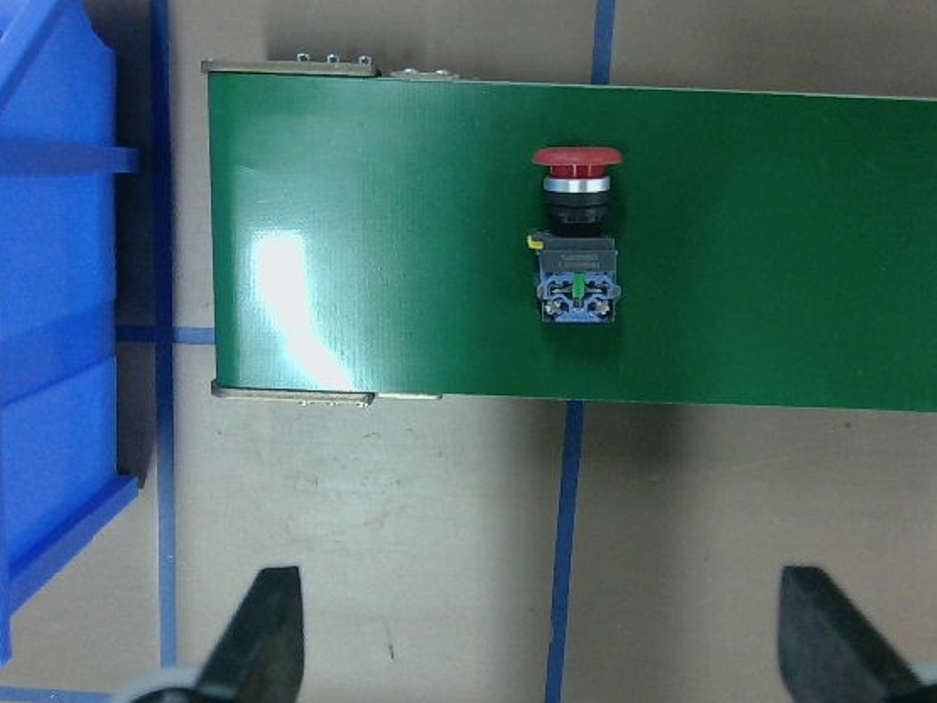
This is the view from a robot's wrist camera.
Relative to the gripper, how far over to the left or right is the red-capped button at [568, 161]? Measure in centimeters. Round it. right by 2 centimeters
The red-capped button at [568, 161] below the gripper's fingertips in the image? no
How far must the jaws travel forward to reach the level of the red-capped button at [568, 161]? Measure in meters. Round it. 0.21 meters
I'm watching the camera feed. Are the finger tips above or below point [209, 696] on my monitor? above
